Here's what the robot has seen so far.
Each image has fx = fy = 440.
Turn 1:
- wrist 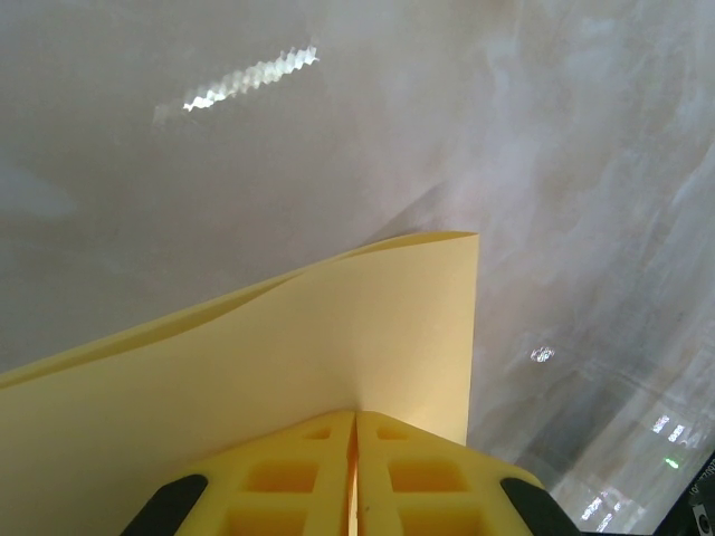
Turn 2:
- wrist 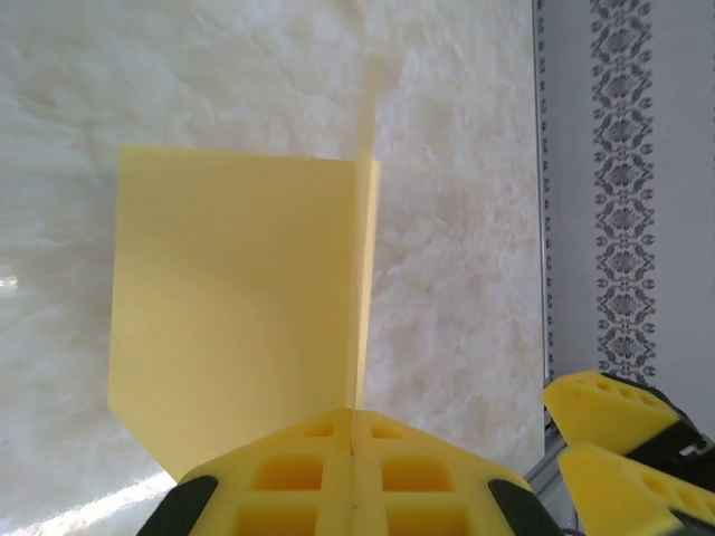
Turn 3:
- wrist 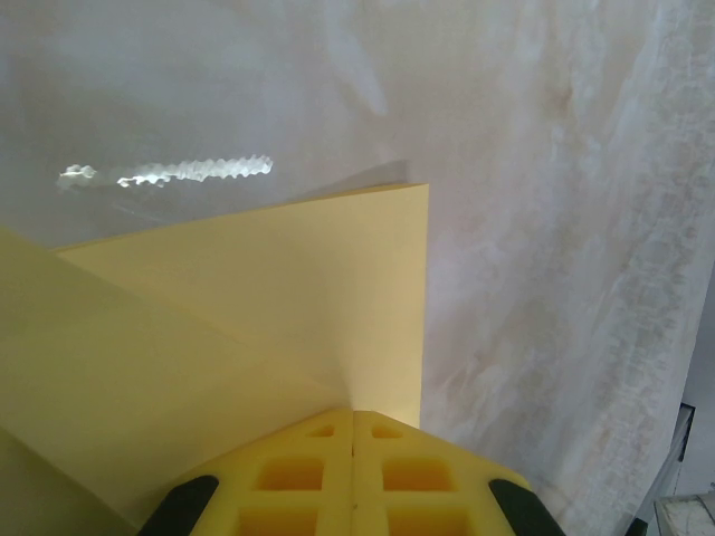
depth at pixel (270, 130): 7 centimeters.
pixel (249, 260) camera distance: 7 centimeters.
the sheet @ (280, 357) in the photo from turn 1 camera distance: 8 centimeters.
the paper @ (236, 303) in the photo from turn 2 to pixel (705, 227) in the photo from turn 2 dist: 61 centimeters.
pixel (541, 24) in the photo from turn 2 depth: 63 centimeters.
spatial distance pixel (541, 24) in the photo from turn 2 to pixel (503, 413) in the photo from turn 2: 55 centimeters.
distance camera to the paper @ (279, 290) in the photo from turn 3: 7 centimeters.
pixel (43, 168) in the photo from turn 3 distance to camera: 5 centimeters.
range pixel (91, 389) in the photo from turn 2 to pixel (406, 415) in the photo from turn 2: 25 centimeters.
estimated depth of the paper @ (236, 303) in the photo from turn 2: 14 centimeters.
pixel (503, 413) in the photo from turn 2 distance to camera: 50 centimeters.
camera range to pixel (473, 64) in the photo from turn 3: 10 centimeters.
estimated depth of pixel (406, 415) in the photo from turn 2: 38 centimeters.
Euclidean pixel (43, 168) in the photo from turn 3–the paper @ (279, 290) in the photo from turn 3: 4 centimeters.
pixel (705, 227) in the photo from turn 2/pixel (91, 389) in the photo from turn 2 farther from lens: Pixel (705, 227) in the photo from turn 2.
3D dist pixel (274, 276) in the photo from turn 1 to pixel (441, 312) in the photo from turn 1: 4 centimeters.
